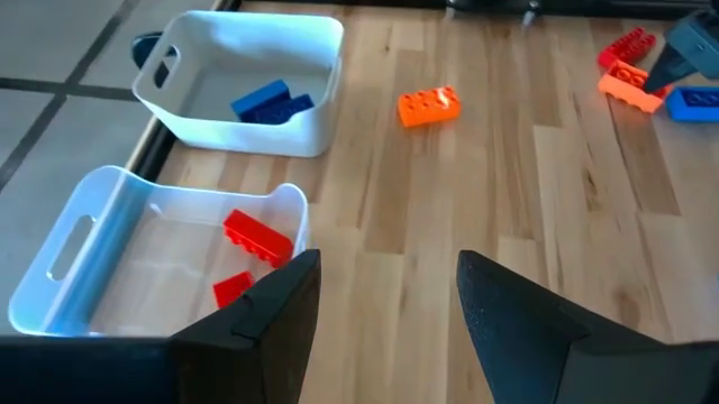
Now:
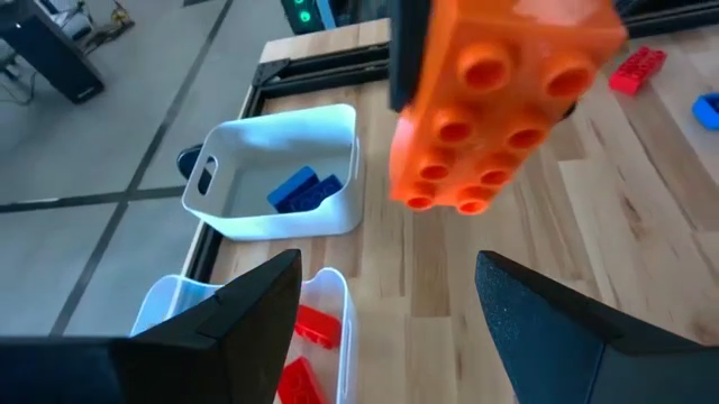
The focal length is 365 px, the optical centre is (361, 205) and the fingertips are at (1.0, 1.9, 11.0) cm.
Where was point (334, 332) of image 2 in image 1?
[284, 253]
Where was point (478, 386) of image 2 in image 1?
[417, 322]
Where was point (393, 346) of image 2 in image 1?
[342, 274]
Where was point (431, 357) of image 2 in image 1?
[378, 290]
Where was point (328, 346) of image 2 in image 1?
[276, 265]
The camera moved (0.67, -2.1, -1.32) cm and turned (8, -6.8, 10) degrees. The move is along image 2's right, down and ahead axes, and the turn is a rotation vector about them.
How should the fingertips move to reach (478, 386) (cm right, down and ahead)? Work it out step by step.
Same point in image 1: (417, 322)
Lens distortion: small, but there's too little parallax to triangulate reliably
Depth by eye ≈ 29.9 cm
Right of the camera ≈ 9.6 cm
Down from the camera ≈ 15.0 cm
From the fingertips = (right, down, depth) - fingertips = (9.6, 15.0, 29.9) - (1.0, 1.9, 11.0) = (8.6, 13.1, 18.9) cm
Between the fingers? no
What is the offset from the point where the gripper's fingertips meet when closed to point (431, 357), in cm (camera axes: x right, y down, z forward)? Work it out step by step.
Same point in image 1: (378, 290)
Lens distortion: small
Without the rotation = (378, 290) rotated by (-8, 6.8, -10) degrees = (444, 339)
Shift in y = 339 - 357 = -18 px
Pixels from centre = 339 - 205 = 134 px
Depth = (focal length * move down - pixels from centre * move ahead) / shift = (365 * (-2.1) - 134 * (-1.32)) / (-18) = (-766.5 - (-176.88)) / (-18) = -589.62 / (-18) = 32.8 cm
Right of the camera = (x - centre x) * depth / focal length = (431 - 361) * 32.8 / 365 = 6.3 cm
Down from the camera = (y - centre y) * depth / focal length = (357 - 205) * 32.8 / 365 = 13.7 cm
From the fingertips = (right, down, depth) - fingertips = (6.3, 13.7, 32.8) - (1.0, 1.9, 11.0) = (5.3, 11.8, 21.8) cm
Between the fingers? no
